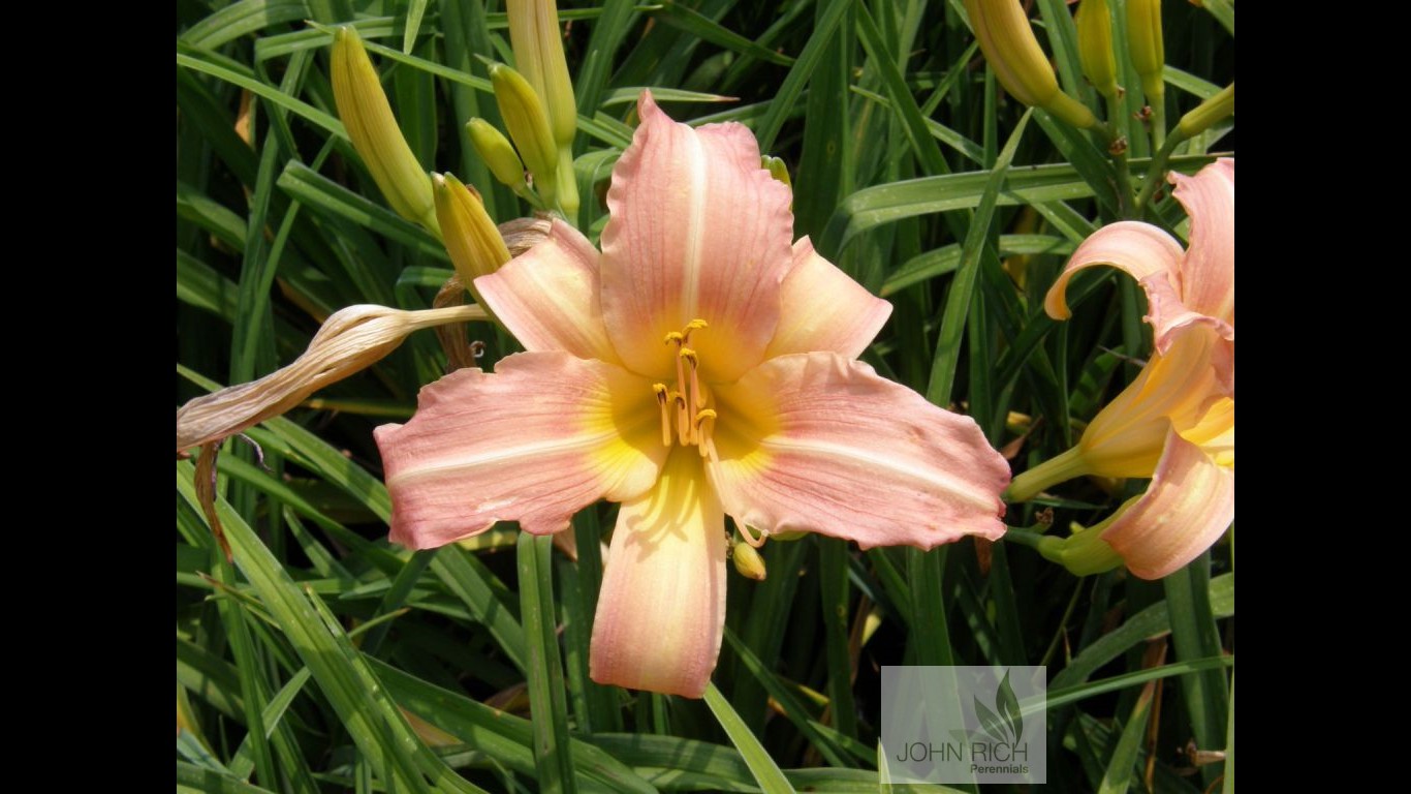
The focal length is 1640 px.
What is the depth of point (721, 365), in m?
0.395
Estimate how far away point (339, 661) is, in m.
0.405
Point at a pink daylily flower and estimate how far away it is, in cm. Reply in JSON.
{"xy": [686, 403], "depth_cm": 39.2}
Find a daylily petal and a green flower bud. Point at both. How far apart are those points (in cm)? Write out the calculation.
Daylily petal: pixel (851, 458), depth ≈ 36.9 cm
Green flower bud: pixel (378, 130), depth ≈ 40.3 cm
Gap across the image ≈ 13.8 cm
Depth gap = 40.3 − 36.9 = 3.4 cm
Distance = √(gap across the image² + depth gap²) = √(13.8² + 3.4²) = 14.2 cm
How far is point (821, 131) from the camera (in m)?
0.467
